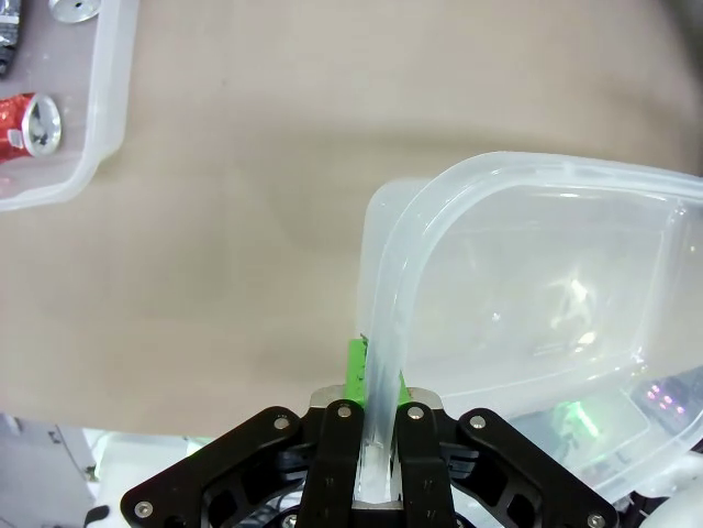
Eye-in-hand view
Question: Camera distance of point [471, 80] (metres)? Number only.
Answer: 0.299

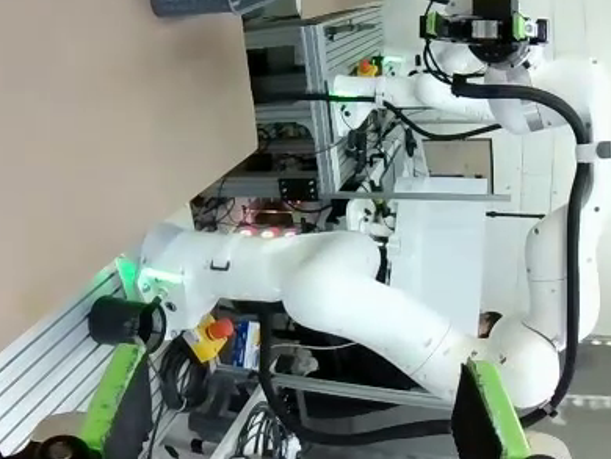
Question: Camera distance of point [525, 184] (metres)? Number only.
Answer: 3.406

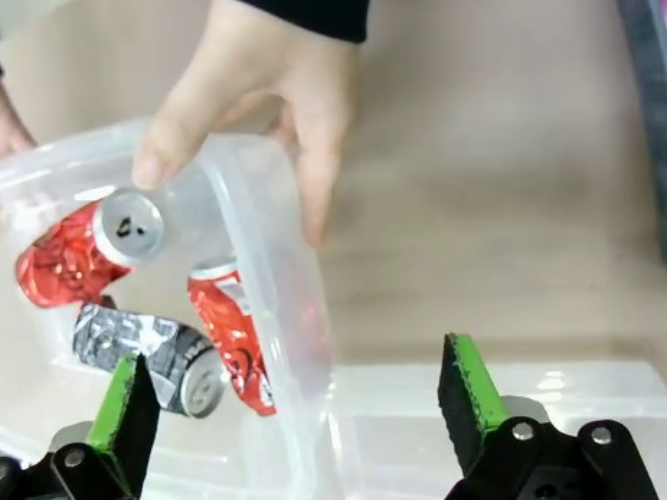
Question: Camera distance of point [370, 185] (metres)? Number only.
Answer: 0.390

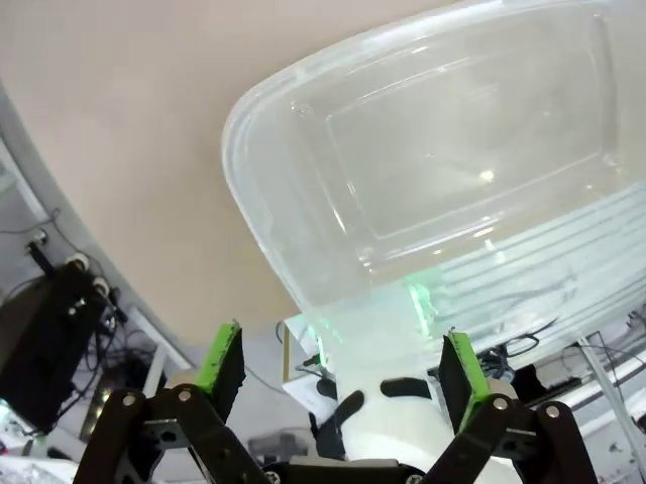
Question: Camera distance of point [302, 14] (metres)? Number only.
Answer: 0.204

